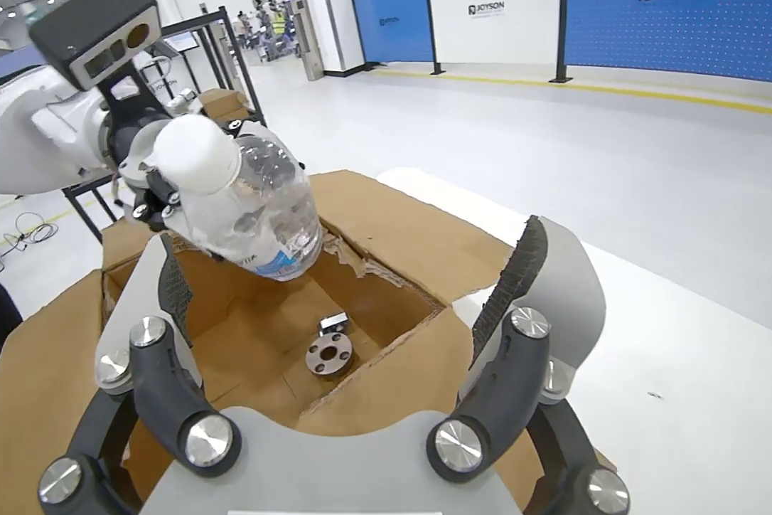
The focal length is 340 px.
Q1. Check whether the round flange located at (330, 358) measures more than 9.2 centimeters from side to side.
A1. no

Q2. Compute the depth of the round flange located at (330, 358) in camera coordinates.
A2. 40.2 centimeters

